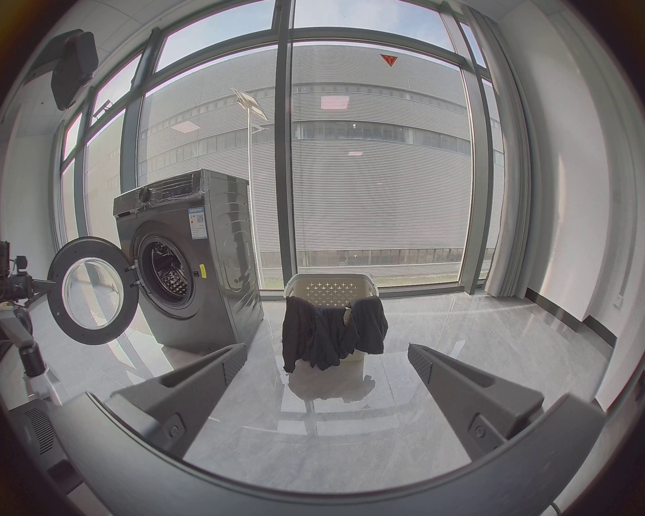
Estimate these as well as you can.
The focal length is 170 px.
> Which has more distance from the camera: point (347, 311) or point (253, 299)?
point (253, 299)
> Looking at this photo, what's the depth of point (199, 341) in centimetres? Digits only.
68.8
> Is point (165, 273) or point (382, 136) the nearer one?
point (165, 273)
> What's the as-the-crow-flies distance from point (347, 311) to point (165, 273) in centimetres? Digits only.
92.6
